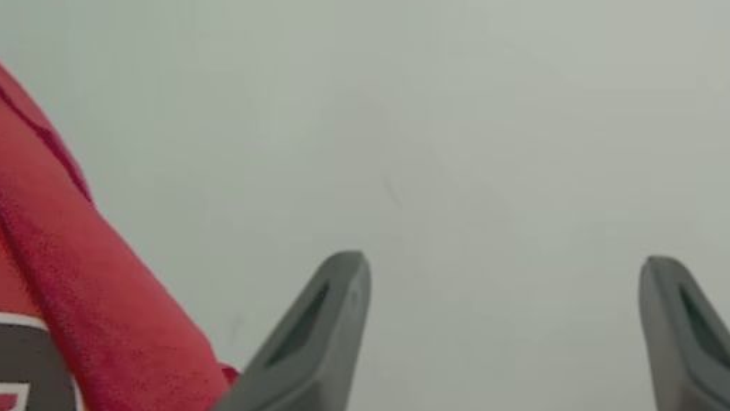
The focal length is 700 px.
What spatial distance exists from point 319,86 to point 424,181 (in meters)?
0.13

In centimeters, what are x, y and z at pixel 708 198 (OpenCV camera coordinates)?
(27.9, -0.7, 52.4)

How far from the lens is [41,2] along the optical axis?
2.550ft

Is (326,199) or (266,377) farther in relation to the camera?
(326,199)

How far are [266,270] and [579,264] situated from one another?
0.34m

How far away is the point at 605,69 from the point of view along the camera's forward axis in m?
0.53

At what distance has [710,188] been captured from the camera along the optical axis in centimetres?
52.2

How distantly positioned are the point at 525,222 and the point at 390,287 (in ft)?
0.53

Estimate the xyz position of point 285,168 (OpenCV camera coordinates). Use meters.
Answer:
(-0.077, -0.036, 0.709)

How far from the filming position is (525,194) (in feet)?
1.97

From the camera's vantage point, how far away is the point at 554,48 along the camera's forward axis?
0.55m

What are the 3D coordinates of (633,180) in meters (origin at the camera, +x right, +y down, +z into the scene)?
(0.223, -0.023, 0.550)

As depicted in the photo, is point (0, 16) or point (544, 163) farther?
point (0, 16)

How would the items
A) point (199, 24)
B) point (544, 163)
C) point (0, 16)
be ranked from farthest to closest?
point (0, 16), point (199, 24), point (544, 163)

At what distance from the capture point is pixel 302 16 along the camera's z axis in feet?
2.12

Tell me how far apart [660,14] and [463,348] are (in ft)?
1.21

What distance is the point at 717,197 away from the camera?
1.709 feet

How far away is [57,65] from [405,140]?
1.302ft

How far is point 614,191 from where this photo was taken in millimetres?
561

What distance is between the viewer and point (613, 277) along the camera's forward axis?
586mm

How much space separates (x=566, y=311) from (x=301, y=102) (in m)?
0.32

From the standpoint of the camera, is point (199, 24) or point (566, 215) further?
point (199, 24)

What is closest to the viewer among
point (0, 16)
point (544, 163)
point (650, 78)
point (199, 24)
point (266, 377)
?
point (266, 377)
